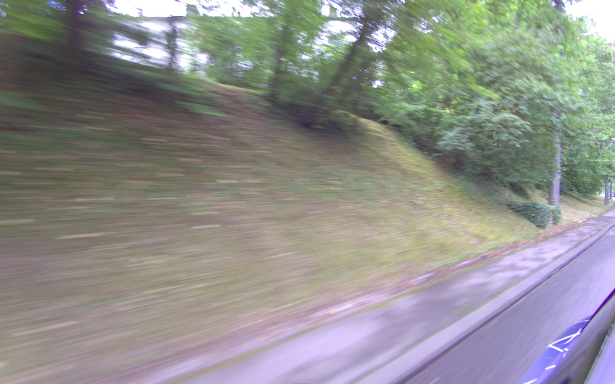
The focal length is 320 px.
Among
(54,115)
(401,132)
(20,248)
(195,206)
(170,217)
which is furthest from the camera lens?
(401,132)

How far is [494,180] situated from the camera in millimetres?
13871

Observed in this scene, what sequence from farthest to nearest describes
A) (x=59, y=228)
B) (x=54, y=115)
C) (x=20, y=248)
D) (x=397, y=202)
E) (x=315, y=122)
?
1. (x=315, y=122)
2. (x=397, y=202)
3. (x=54, y=115)
4. (x=59, y=228)
5. (x=20, y=248)

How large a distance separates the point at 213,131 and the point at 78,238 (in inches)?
142

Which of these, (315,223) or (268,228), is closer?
(268,228)

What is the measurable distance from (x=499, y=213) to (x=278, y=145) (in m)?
7.76

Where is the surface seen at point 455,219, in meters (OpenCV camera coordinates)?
(3.96, 0.77, 8.25)

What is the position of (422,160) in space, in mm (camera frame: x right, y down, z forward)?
(4367, -974, 11711)

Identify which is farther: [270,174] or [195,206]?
[270,174]

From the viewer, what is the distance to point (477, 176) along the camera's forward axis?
45.1 ft

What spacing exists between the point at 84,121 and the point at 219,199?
258 cm

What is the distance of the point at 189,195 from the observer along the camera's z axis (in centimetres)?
459

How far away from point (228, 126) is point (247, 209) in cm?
278

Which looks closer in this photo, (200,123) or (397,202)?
(200,123)

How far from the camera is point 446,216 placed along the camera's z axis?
26.4ft

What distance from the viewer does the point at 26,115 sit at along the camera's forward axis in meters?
4.56

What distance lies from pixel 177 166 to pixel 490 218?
8.99 m

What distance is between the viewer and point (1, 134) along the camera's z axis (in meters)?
3.93

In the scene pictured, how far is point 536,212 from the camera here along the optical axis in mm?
10988

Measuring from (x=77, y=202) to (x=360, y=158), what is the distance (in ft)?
22.1

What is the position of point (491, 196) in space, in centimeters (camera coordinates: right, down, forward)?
(701, 29, 1181)

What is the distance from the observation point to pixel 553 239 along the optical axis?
910cm

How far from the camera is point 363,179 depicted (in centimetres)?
759
